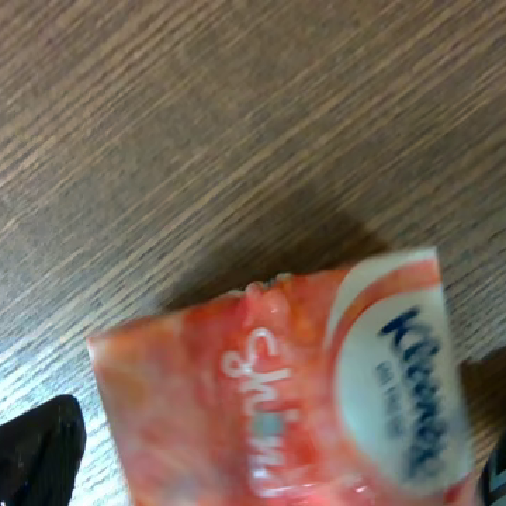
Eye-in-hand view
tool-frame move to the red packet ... left by 0.004 m; up by 0.012 m; back by 0.004 m
